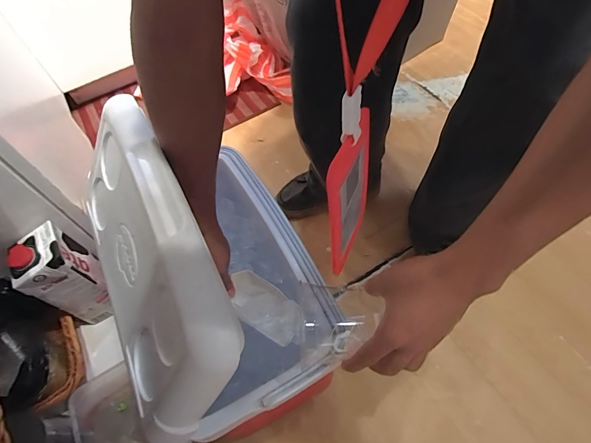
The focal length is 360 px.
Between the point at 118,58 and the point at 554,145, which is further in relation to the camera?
the point at 118,58

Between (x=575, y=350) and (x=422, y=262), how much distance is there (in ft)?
1.855

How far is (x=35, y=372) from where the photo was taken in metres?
0.543

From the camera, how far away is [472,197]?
510 millimetres

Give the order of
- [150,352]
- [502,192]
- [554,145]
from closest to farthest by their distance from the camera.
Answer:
[554,145] < [502,192] < [150,352]

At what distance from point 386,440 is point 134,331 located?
1.539 ft

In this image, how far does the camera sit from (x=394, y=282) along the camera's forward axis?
333 millimetres

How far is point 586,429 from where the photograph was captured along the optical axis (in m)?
0.602

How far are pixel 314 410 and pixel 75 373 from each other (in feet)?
1.307

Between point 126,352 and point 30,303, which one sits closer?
point 126,352

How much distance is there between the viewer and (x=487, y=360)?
64.9cm

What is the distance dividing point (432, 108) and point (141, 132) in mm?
878

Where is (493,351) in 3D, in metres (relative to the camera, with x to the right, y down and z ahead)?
(0.363, 0.239, 0.654)

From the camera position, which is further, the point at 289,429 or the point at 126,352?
the point at 289,429

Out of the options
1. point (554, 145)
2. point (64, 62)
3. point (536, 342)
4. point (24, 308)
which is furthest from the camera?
point (64, 62)

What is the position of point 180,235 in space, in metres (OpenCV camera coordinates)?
(-0.103, 0.012, 0.322)

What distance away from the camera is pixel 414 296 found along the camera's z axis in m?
0.314

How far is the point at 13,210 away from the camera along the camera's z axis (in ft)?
1.595

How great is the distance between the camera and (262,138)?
1.013m

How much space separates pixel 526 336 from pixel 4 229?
871mm

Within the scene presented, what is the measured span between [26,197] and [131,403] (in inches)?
12.87

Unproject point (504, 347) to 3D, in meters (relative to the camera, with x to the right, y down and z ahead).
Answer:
(0.385, 0.231, 0.656)

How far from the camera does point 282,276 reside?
1.904 feet
